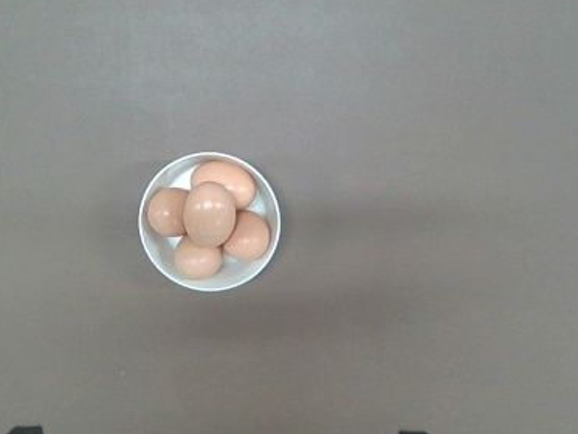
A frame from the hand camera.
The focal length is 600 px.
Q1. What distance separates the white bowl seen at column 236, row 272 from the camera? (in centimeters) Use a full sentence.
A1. The white bowl seen at column 236, row 272 appears at a camera distance of 52.5 centimeters.

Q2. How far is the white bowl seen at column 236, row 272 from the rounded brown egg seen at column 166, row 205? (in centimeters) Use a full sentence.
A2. The distance from the white bowl seen at column 236, row 272 to the rounded brown egg seen at column 166, row 205 is 8.4 centimeters.

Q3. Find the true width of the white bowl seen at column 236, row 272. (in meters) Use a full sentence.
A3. From the image, the width of the white bowl seen at column 236, row 272 is estimated at 0.121 meters.

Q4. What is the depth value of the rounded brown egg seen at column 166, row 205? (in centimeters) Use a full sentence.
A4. The rounded brown egg seen at column 166, row 205 is at a depth of 50.5 centimeters.

